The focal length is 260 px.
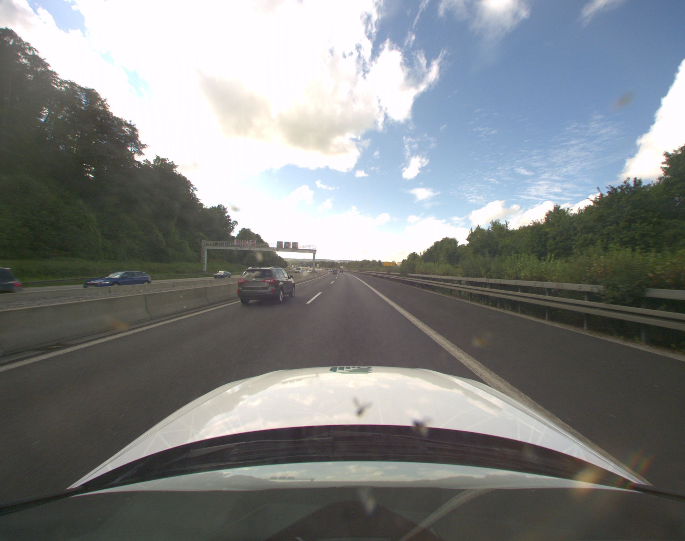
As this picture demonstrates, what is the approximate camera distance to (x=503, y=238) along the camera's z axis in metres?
52.3

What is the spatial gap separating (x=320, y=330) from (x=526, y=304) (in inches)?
328

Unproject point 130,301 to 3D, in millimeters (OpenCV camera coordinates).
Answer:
(-6604, 979, 7809)

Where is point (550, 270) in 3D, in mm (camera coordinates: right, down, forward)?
(7023, 68, 8862)

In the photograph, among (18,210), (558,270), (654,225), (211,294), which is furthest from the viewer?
(18,210)

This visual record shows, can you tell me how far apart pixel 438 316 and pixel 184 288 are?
39.0 ft

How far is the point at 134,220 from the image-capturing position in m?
59.3

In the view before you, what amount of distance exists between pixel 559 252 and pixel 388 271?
2247 centimetres

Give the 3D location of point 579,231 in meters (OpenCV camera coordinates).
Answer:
(27.83, -4.46, 30.73)

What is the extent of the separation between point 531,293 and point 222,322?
1104 cm

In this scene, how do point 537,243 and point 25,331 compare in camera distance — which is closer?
point 25,331

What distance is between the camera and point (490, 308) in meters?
10.2

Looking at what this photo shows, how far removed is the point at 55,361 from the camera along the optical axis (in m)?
4.51

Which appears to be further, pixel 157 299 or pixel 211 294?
pixel 211 294

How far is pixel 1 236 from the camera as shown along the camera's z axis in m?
32.1

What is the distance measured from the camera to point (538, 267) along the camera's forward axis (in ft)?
30.3

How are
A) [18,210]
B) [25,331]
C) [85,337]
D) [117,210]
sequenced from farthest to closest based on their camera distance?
[117,210] > [18,210] > [85,337] > [25,331]

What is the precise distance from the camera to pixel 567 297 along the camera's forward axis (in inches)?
314

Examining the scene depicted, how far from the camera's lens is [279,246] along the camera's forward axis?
64.8 metres

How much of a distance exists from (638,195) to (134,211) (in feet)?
285

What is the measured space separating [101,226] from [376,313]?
217 ft

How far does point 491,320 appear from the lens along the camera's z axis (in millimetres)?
7479
